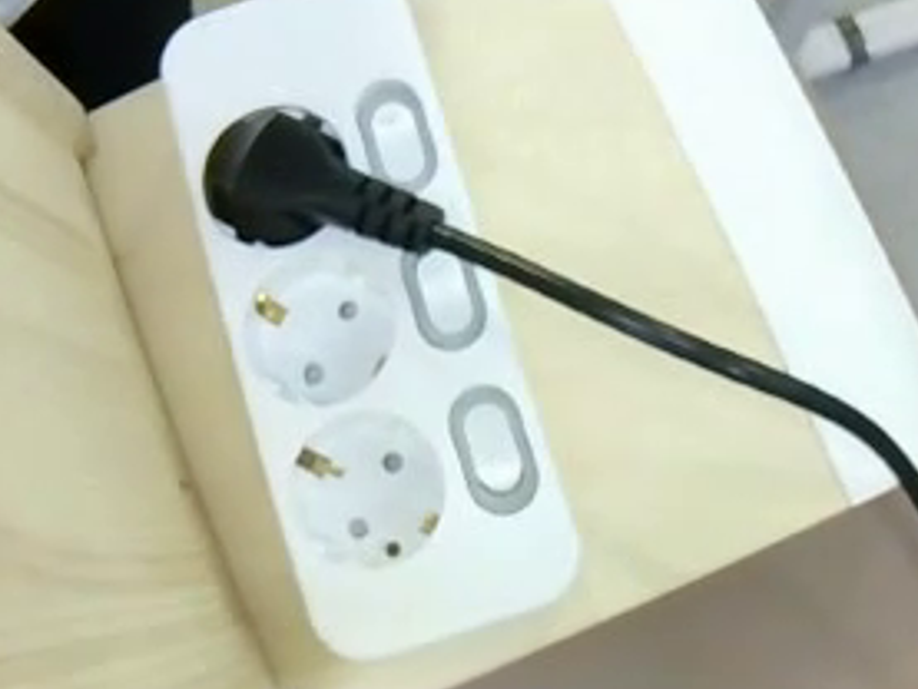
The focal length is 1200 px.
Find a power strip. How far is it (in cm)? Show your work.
Position in the image: (379, 313)
Endpoints: (232, 354), (485, 275)
Size in pixels = sqrt((485 - 232)**2 + (354 - 275)**2) = 265 px
True size ~ 6.7 cm
Depth = focal length * true size / size in pixels = 1200 * 6.7 / 265 = 30.3 cm
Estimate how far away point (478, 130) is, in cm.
33.9
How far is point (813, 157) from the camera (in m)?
0.339
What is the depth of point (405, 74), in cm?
29.9
